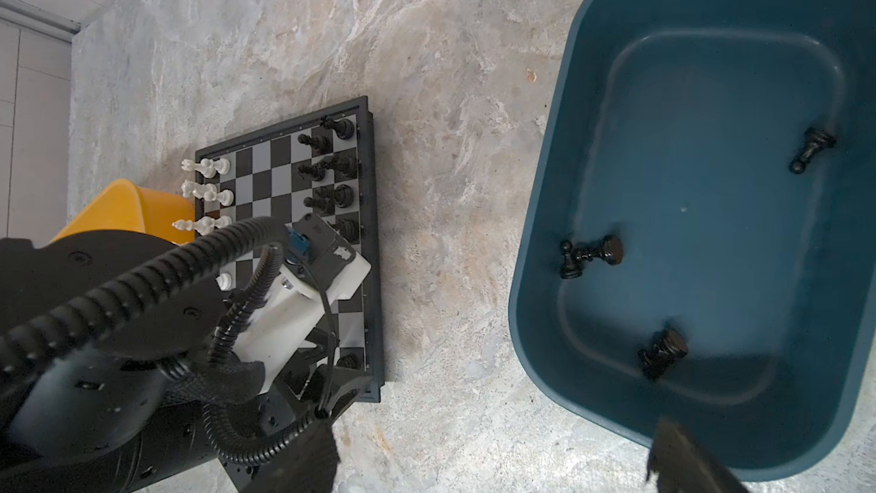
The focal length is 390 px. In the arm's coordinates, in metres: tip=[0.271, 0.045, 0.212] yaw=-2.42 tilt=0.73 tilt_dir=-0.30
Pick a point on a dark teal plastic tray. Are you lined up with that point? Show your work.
Dark teal plastic tray: pixel (729, 45)
Going straight down, the gripper lands at: (609, 334)
Error right in the image ≈ 0.085 m
Error up in the image ≈ 0.177 m
Image right, in the arm's axes = (cos(yaw), sin(yaw)) = (cos(-2.42), sin(-2.42)) = (-0.751, -0.661)
Image up, in the arm's axes = (-sin(yaw), cos(yaw)) = (0.661, -0.751)
Move = error right * image right + error up * image up = 0.085 * (-0.751, -0.661) + 0.177 * (0.661, -0.751) = (0.053, -0.189) m
Target = tip + move = (0.271, 0.045) + (0.053, -0.189) = (0.324, -0.144) m
Distance to move = sqrt(0.053^2 + (-0.189)^2) = 0.196 m
Lined up (within 0.02 m)? 0.196 >= 0.02, so no
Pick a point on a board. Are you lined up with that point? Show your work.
Board: pixel (270, 189)
Going straight down, the gripper lands at: (609, 334)
Error right in the image ≈ -0.321 m
Error up in the image ≈ 0.119 m
Image right, in the arm's axes = (cos(yaw), sin(yaw)) = (cos(-2.42), sin(-2.42)) = (-0.751, -0.661)
Image up, in the arm's axes = (-sin(yaw), cos(yaw)) = (0.661, -0.751)
Move = error right * image right + error up * image up = -0.321 * (-0.751, -0.661) + 0.119 * (0.661, -0.751) = (0.320, 0.123) m
Target = tip + move = (0.271, 0.045) + (0.320, 0.123) = (0.591, 0.168) m
Distance to move = sqrt(0.320^2 + 0.123^2) = 0.343 m
Lined up (within 0.02 m)? 0.343 >= 0.02, so no
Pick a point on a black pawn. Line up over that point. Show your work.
Black pawn: pixel (341, 125)
Going straight down, the gripper lands at: (609, 334)
Error right in the image ≈ -0.221 m
Error up in the image ≈ 0.162 m
Image right, in the arm's axes = (cos(yaw), sin(yaw)) = (cos(-2.42), sin(-2.42)) = (-0.751, -0.661)
Image up, in the arm's axes = (-sin(yaw), cos(yaw)) = (0.661, -0.751)
Move = error right * image right + error up * image up = -0.221 * (-0.751, -0.661) + 0.162 * (0.661, -0.751) = (0.273, 0.024) m
Target = tip + move = (0.271, 0.045) + (0.273, 0.024) = (0.544, 0.069) m
Distance to move = sqrt(0.273^2 + 0.024^2) = 0.274 m
Lined up before moving (within 0.02 m)? 0.274 >= 0.02, so no
